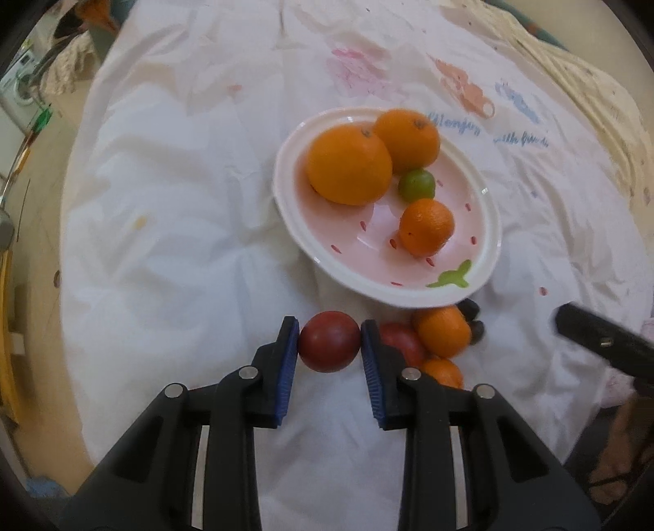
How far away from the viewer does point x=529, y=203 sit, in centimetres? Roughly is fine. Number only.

23

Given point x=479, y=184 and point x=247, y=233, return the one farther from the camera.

point x=479, y=184

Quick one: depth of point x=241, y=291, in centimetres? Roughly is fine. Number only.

15

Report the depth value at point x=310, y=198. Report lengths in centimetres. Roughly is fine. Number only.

18

